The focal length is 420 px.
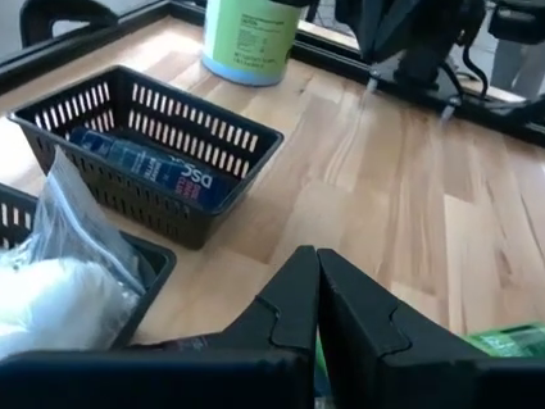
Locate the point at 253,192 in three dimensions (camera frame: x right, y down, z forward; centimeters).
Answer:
(-1.6, -1.0, 34.4)

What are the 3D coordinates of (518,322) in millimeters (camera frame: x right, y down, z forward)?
(180, 86, 301)

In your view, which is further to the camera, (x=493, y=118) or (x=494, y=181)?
(x=493, y=118)

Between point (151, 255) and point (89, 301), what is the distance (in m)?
0.05

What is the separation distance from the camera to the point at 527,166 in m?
0.50

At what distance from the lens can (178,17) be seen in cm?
59.7

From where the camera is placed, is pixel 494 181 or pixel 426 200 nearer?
pixel 426 200

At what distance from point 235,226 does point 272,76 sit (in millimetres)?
249

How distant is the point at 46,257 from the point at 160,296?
10.7 cm

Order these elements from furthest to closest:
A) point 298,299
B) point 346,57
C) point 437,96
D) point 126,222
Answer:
point 346,57, point 437,96, point 126,222, point 298,299

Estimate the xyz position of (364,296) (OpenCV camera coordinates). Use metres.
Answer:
(0.017, 0.017, 0.076)

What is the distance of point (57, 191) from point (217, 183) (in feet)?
0.56

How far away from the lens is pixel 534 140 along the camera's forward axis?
0.55m

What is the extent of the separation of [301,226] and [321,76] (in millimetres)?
303

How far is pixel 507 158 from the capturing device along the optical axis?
502 millimetres

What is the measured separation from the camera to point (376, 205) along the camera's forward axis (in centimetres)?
36.9

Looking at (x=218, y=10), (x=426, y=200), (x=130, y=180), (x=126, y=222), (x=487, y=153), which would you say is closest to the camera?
(x=130, y=180)

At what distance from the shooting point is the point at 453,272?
327mm

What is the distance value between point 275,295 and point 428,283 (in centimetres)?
26.5

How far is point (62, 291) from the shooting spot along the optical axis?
0.15 metres

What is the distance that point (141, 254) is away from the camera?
20.9cm

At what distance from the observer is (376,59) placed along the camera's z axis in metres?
0.21

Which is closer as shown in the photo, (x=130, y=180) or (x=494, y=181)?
(x=130, y=180)
